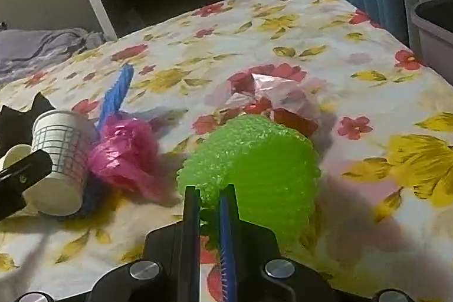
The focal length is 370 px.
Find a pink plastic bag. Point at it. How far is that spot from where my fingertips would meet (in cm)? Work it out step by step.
Where the fingertips would meet: at (210, 212), depth ≈ 12.9 cm
Pink plastic bag: at (123, 157), depth ≈ 28.0 cm
Ahead = object depth - fingertip depth = 28.0 - 12.9 = 15.1 cm
Right of the fingertips ≈ -6.7 cm
Down from the fingertips ≈ 0.0 cm
Straight-line distance = sqrt(ahead^2 + right^2 + down^2) = sqrt(15.1^2 + (-6.7)^2 + 0.0^2) = 16.5 cm
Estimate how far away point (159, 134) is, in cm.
36.9
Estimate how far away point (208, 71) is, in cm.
46.4
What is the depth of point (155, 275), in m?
0.078
